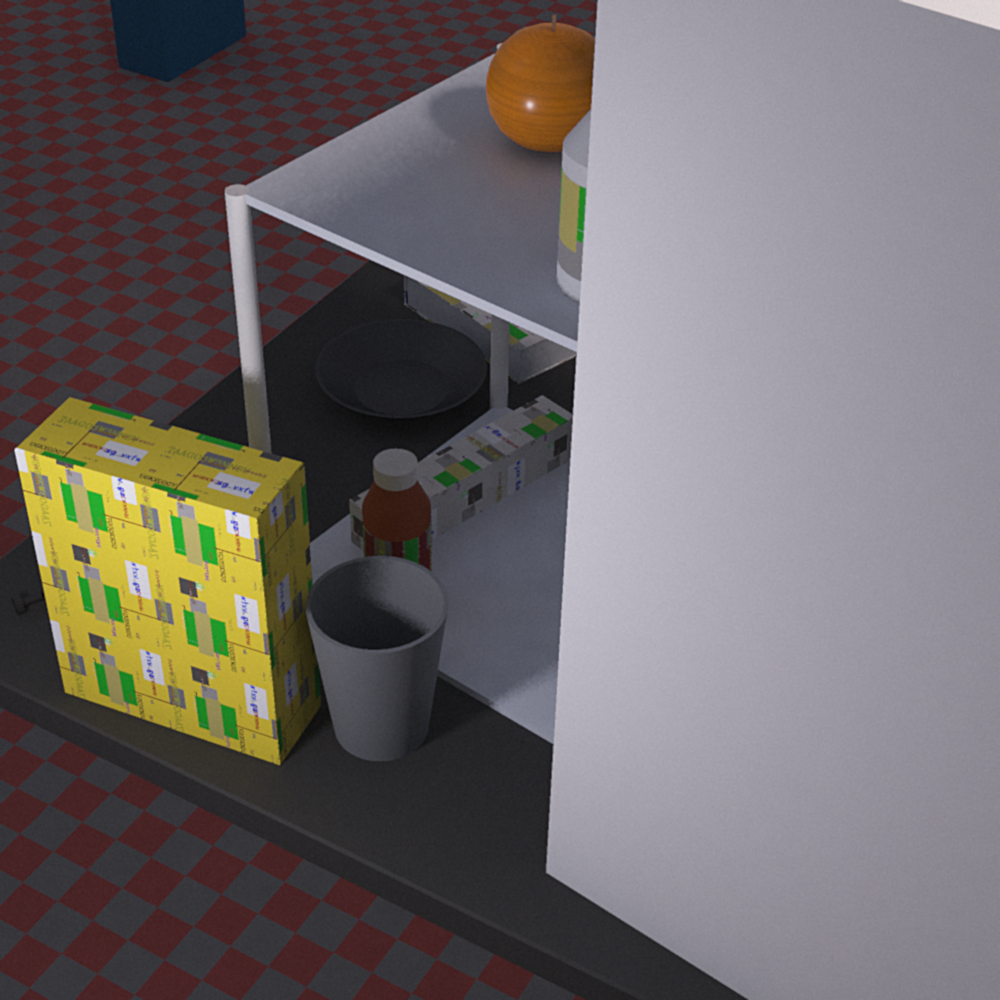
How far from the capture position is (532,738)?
1.125m

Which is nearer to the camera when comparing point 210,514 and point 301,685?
point 210,514

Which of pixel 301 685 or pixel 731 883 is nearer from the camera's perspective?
pixel 731 883

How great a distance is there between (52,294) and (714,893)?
2.584m

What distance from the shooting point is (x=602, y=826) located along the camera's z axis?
3.200 ft

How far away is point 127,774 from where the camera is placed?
231.3 centimetres

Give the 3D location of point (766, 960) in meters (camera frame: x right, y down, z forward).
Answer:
(0.150, 0.259, 0.941)

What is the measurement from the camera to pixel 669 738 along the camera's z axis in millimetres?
895

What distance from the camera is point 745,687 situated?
2.742 feet

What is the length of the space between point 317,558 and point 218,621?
22.0 centimetres

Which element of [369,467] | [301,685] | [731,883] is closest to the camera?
[731,883]

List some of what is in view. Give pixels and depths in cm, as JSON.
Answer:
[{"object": "cup", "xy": [386, 681], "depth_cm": 104.5}, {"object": "box", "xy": [175, 575], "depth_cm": 102.6}]

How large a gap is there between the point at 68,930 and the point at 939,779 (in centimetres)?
158.2

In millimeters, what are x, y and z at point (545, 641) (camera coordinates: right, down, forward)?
(32, 100, 1187)

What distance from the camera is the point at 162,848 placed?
2.216 m

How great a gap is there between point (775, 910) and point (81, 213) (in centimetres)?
288.8

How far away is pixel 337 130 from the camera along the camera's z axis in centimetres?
379.3

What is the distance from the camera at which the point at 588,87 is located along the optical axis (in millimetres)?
1034
